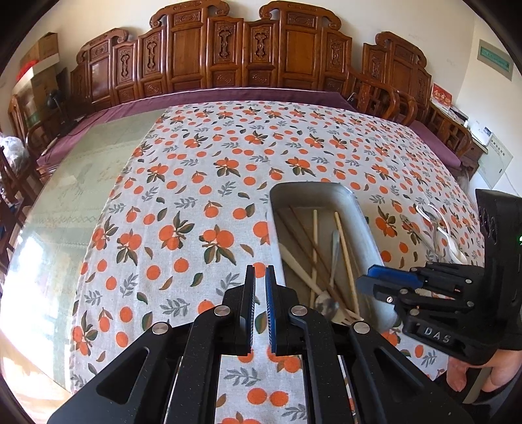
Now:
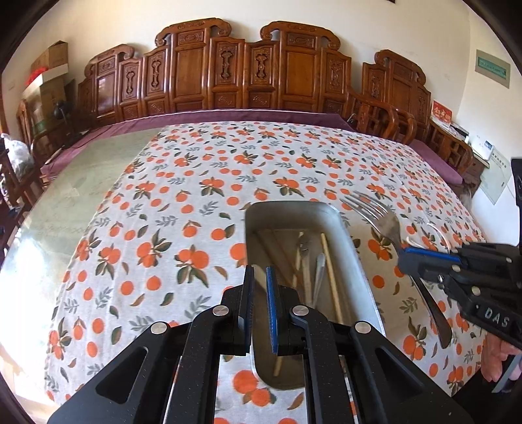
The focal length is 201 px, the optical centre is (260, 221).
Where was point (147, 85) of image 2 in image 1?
[143, 67]
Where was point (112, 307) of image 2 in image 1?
[139, 294]
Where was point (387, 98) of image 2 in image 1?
[387, 78]
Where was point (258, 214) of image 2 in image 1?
[279, 194]
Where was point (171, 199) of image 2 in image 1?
[187, 181]
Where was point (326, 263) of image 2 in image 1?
[340, 239]
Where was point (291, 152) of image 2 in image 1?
[299, 132]
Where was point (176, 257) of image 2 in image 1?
[201, 237]
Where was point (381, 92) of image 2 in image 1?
[382, 73]
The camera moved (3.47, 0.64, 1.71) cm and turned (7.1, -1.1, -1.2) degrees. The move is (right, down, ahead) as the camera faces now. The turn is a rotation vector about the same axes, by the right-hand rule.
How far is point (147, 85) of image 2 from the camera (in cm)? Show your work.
Match in image 1: (143, 67)
Lens distortion: too large to triangulate
Estimated depth ≈ 97.6 cm
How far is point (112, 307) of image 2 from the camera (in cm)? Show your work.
Match in image 1: (139, 294)
Lens distortion: too large to triangulate
Estimated depth ≈ 18.7 cm
